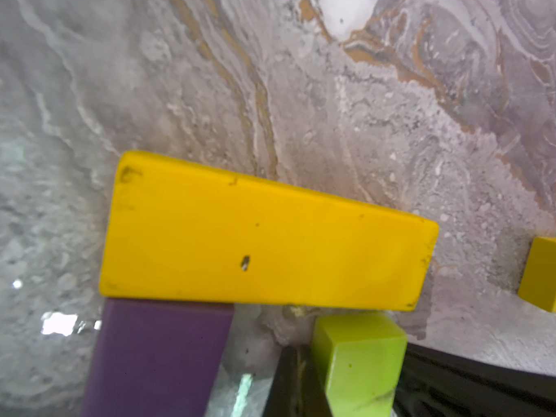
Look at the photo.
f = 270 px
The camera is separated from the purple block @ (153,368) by 0.068 metres.
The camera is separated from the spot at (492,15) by 0.092 metres.
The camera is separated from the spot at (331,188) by 0.088 metres.
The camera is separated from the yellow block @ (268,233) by 0.069 metres.
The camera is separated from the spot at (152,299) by 0.066 metres.
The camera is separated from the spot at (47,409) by 0.079 metres.
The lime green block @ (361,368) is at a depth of 0.089 metres.
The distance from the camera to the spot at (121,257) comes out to 0.061 metres.
